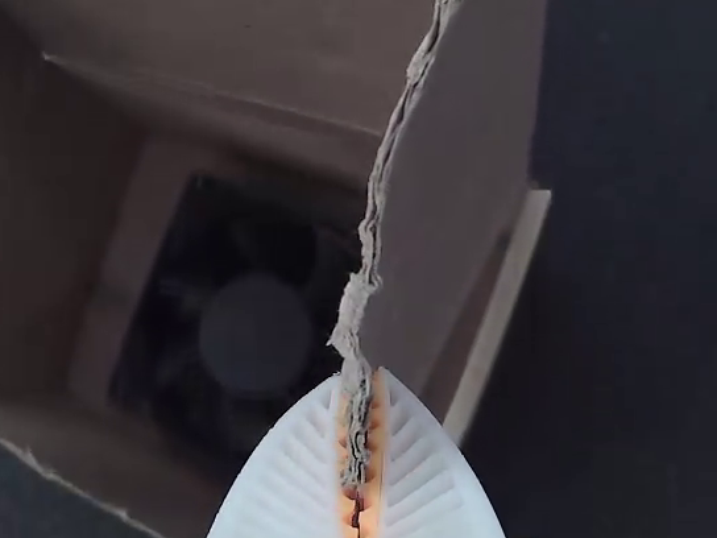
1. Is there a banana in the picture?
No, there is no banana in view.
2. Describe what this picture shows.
A white gripper with ribbed fingers holds the torn edge of a cardboard box flap, and a dark fan lies inside the open box.
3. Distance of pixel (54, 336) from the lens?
~282 millimeters
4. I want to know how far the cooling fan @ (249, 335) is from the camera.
~264 millimeters
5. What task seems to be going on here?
The gripper seems to be moving a flap of a cardboard box to open or close it.
